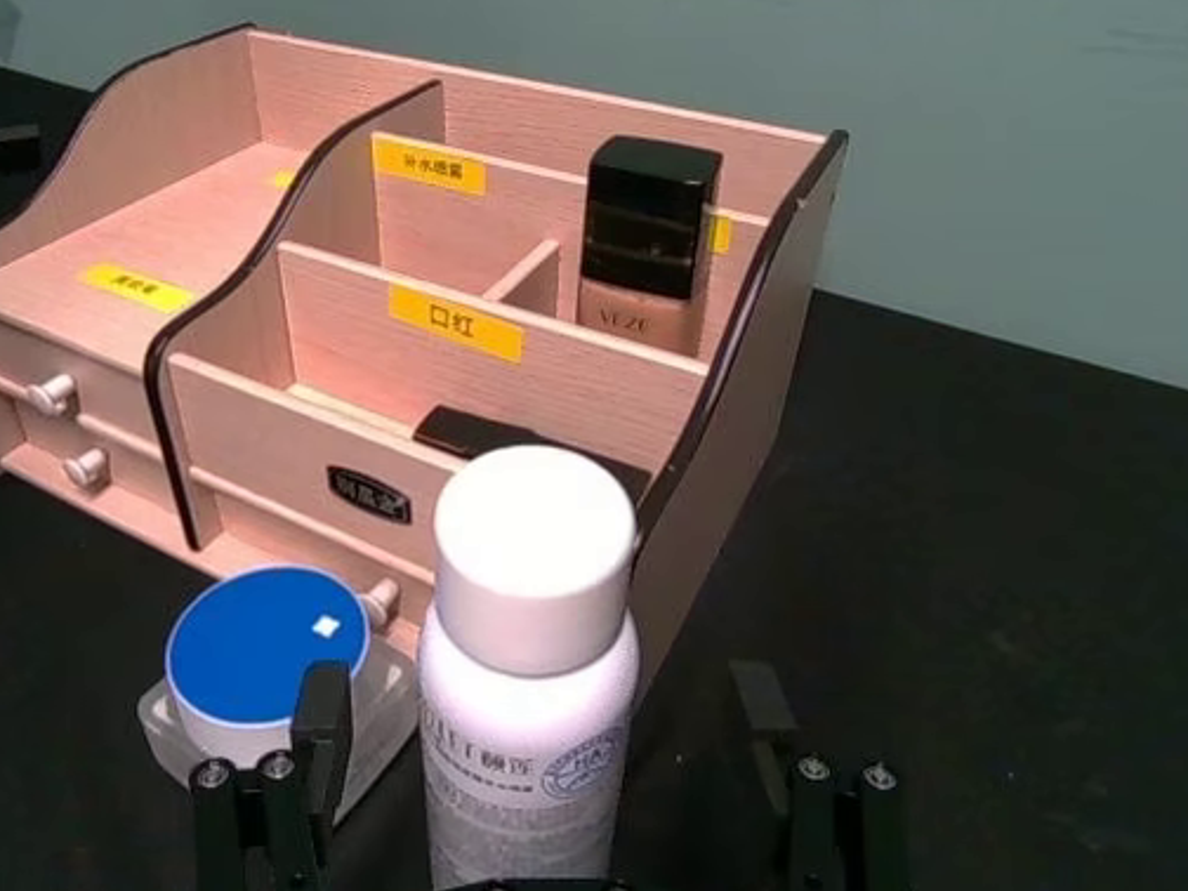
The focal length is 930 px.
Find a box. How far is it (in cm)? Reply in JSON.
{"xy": [291, 246], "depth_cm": 32.6}
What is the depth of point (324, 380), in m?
0.350
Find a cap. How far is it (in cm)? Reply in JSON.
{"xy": [536, 529], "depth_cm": 15.5}
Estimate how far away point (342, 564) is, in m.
0.311
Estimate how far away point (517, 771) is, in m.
0.163
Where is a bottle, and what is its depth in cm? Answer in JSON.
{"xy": [531, 639], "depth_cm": 15.2}
